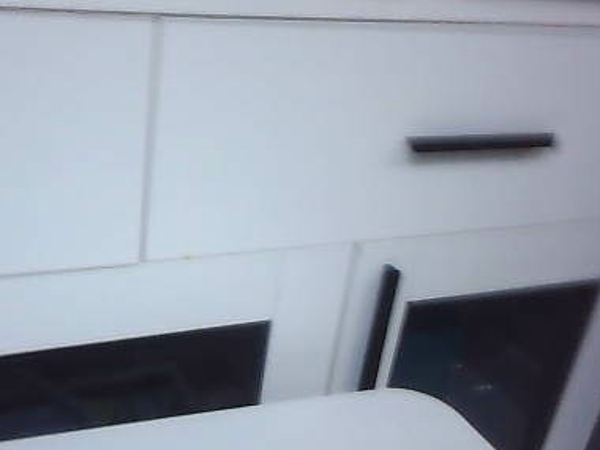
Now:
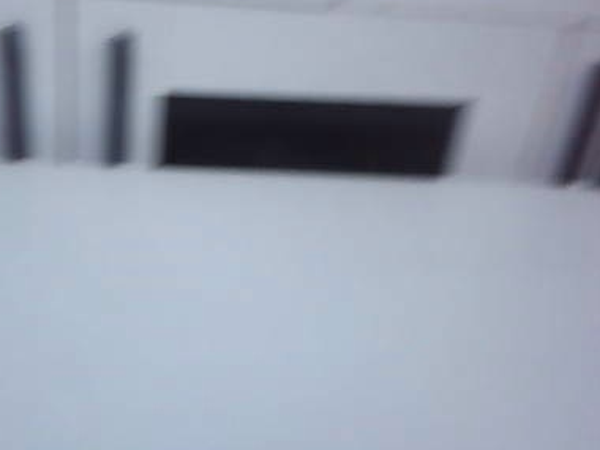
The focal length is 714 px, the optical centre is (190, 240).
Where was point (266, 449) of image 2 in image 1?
out of view
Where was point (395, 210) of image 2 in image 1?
out of view
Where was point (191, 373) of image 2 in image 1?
out of view
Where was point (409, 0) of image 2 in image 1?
[207, 247]
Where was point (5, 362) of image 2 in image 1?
out of view
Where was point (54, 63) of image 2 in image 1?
out of view
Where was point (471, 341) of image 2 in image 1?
out of view
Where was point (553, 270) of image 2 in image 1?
out of view
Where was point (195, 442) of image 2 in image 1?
out of view
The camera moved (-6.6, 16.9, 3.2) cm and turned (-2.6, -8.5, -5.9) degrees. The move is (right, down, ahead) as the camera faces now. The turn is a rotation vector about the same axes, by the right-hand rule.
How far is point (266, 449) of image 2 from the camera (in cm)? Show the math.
Match in image 1: out of view, so can't triangulate
Depth ≈ 28.4 cm
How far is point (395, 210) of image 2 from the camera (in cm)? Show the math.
Match in image 1: out of view, so can't triangulate
Depth ≈ 50.1 cm
